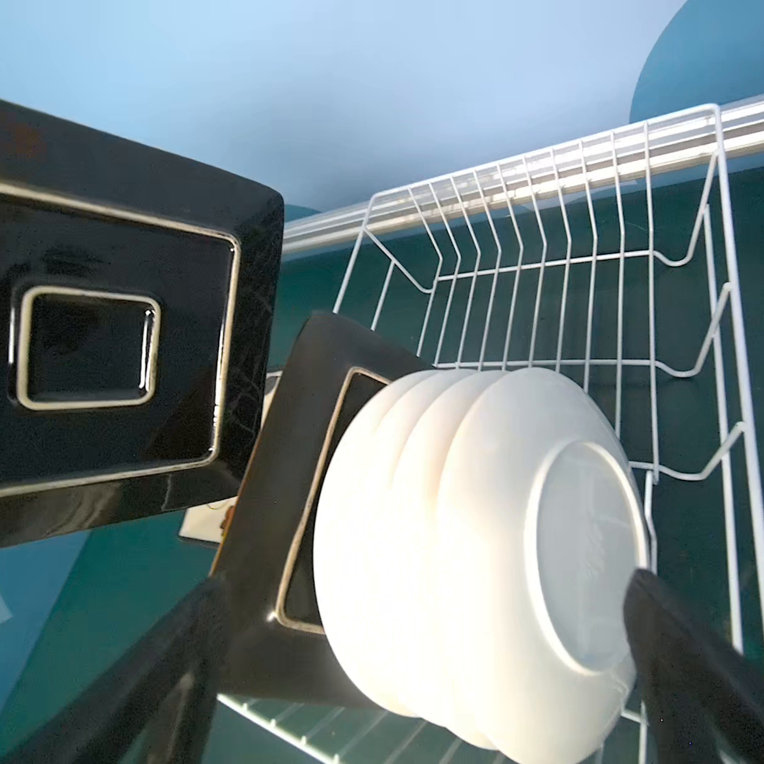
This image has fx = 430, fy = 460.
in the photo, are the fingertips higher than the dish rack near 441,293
No

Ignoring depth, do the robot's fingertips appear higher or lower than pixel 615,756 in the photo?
Higher

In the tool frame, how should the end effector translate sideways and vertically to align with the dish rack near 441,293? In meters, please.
0.028 meters to the right; 0.079 meters down

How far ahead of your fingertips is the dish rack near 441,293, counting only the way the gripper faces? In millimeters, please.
About 435 millimeters

